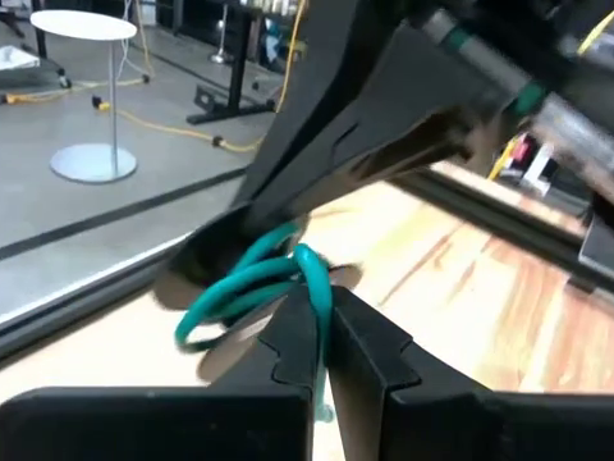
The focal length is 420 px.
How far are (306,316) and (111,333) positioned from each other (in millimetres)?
262

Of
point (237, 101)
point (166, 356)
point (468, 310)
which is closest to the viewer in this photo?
point (166, 356)

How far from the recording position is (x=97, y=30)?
1606mm

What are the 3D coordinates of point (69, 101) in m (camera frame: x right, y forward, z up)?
(-1.538, 2.548, 0.834)

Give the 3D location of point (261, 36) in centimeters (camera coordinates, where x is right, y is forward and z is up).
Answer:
(-39.6, 352.8, 166.0)

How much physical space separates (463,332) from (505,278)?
12.7cm

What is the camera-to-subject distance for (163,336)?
304mm

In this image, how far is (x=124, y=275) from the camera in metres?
0.324

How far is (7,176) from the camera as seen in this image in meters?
1.740

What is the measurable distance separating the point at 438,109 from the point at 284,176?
4.8cm

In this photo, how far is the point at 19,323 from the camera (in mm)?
265

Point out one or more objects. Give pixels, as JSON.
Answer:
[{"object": "teal-green cord", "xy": [242, 284]}]

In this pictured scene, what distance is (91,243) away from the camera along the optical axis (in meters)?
1.518

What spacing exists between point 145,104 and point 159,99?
0.592 feet

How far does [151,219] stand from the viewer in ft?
5.717

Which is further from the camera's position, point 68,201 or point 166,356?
point 68,201

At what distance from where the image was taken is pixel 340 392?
3.24 inches

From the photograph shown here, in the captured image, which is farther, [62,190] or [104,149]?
[104,149]
